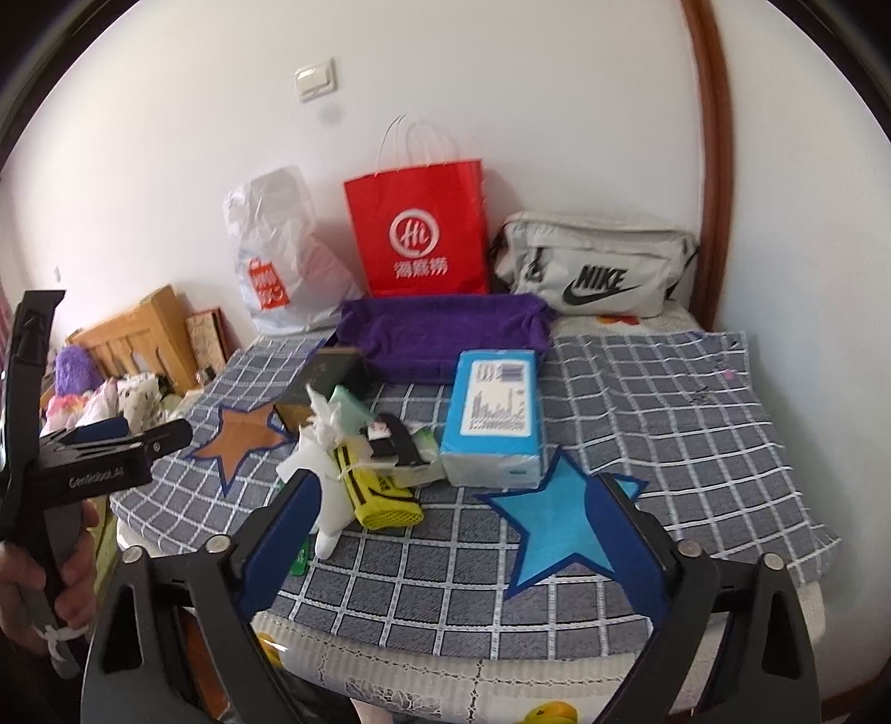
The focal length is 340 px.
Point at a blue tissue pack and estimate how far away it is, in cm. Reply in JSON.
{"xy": [490, 446], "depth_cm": 29.8}
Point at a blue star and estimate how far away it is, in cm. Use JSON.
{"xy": [549, 516], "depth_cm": 28.8}
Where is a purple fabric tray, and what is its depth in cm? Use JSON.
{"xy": [410, 340], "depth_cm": 56.2}
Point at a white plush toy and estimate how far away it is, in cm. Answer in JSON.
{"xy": [323, 436], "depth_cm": 29.5}
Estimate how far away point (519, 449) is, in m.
0.293
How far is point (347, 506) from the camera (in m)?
0.273
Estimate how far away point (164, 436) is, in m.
0.147
